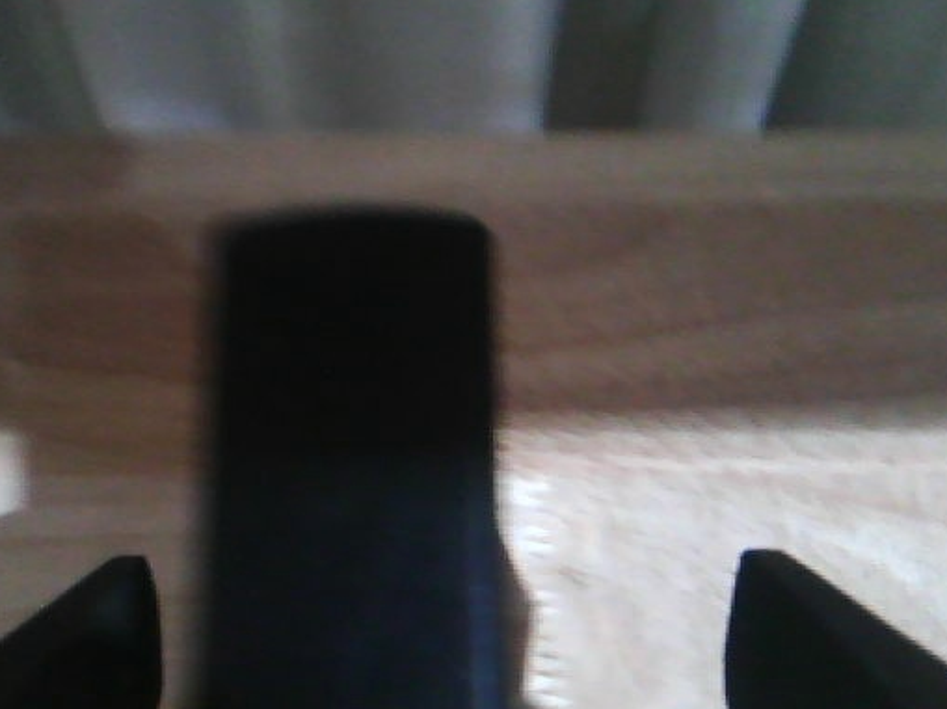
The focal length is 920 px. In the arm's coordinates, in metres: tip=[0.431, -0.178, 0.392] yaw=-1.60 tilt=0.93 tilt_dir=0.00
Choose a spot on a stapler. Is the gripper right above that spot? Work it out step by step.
Stapler: pixel (348, 540)
Where the gripper would land: (444, 623)
Gap right in the image ≈ -0.012 m
Gap up in the image ≈ 0.009 m
Image right, in the arm's axes = (cos(yaw), sin(yaw)) = (cos(-1.60), sin(-1.60)) = (-0.029, -1.000)
Image up, in the arm's axes = (-sin(yaw), cos(yaw)) = (1.000, -0.029)
Move = gap right * image right + gap up * image up = -0.012 * (-0.029, -1.000) + 0.009 * (1.000, -0.029) = (0.009, 0.012) m
Goal = tip + move = (0.431, -0.178) + (0.009, 0.012) = (0.440, -0.166) m
Distance to move = sqrt(0.009^2 + 0.012^2) = 0.015 m
Lined up (within 0.02 m)? 0.015 < 0.02, so yes
